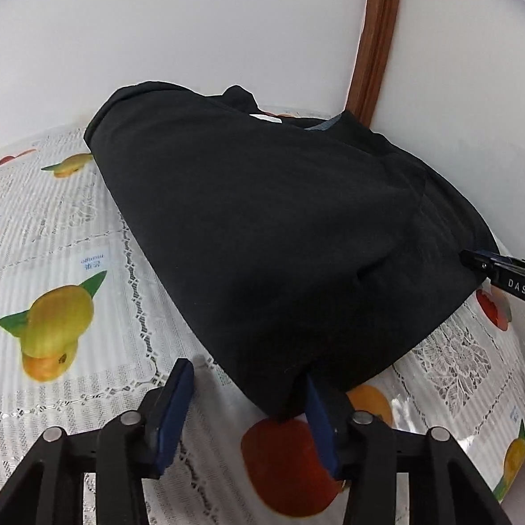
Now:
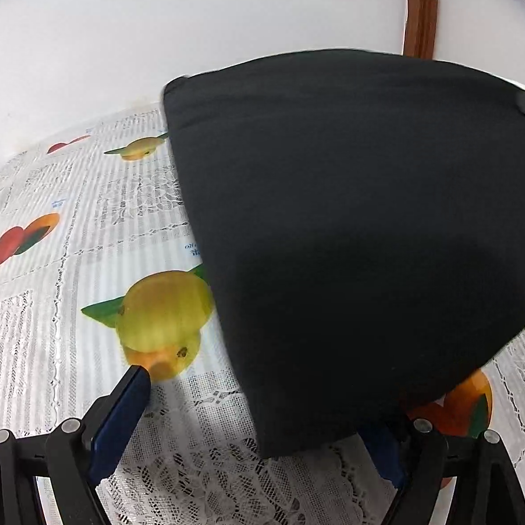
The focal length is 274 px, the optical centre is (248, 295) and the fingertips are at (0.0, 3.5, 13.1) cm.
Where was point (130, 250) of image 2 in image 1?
[40, 266]
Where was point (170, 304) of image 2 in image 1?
[59, 316]
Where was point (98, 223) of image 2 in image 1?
[21, 240]
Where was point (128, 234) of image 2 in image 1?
[41, 251]
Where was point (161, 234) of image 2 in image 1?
[65, 250]
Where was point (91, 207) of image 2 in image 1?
[18, 225]
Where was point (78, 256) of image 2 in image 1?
[0, 271]
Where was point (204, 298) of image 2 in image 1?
[85, 310]
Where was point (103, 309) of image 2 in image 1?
[13, 320]
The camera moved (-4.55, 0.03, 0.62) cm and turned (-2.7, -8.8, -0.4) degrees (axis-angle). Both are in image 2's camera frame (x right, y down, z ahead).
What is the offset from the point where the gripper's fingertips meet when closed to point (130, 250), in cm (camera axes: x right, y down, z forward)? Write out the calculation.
Match in image 1: (40, 266)
Lens distortion: too large to triangulate
Depth ≈ 16.6 cm
Right of the camera ≈ -7.7 cm
Down from the camera ≈ -3.0 cm
Offset = (right, down, depth) − fingertips = (-7.7, -3.0, 16.6) − (0.0, 3.5, 13.1) = (-7.7, -6.5, 3.5) cm
Is that point where the fingertips would close? no
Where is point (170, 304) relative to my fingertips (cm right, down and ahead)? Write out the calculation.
Match in image 1: (59, 316)
Lens distortion: too large to triangulate
Depth ≈ 14.0 cm
Right of the camera = (x − centre x) × depth ÷ focal length = (170 − 248) × 14.0 ÷ 274 = -4.0 cm
Down from the camera = (y − centre y) × depth ÷ focal length = (304 − 295) × 14.0 ÷ 274 = 0.5 cm
Offset = (right, down, depth) − fingertips = (-4.0, 0.5, 14.0) − (0.0, 3.5, 13.1) = (-4.0, -3.0, 0.9) cm
Is that point where the fingertips would close? no
